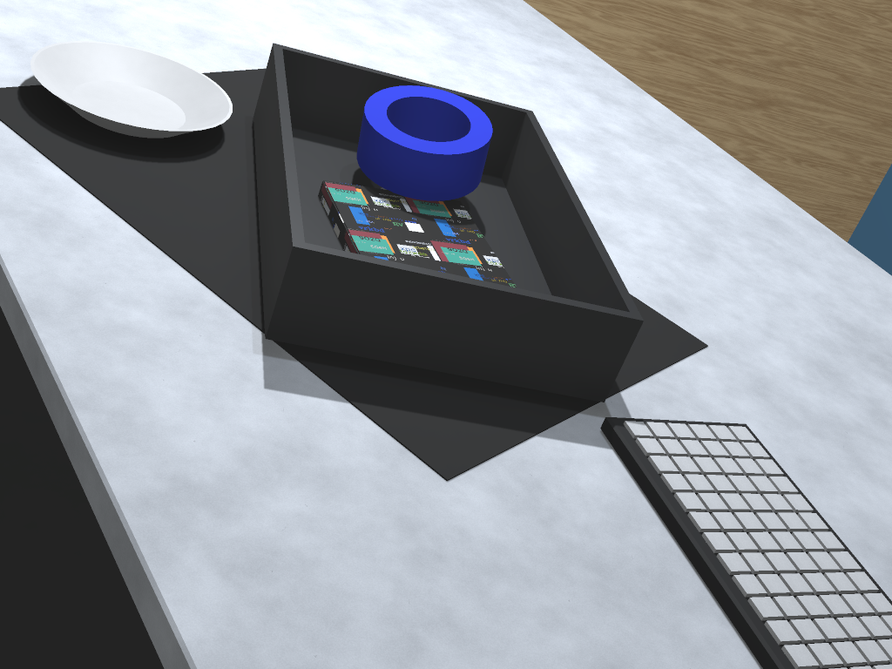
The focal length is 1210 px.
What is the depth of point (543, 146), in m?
1.111
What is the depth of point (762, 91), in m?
3.802
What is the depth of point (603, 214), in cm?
122.5
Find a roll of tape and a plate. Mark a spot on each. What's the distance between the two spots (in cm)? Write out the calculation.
Roll of tape: pixel (421, 158), depth ≈ 102.8 cm
Plate: pixel (131, 89), depth ≈ 109.4 cm
Gap in the image plane ≈ 27.4 cm
Depth gap = 109.4 - 102.8 = 6.6 cm
Total distance = √(gap in the image plane² + depth gap²) = √(27.4² + 6.6²) = 28.2 cm
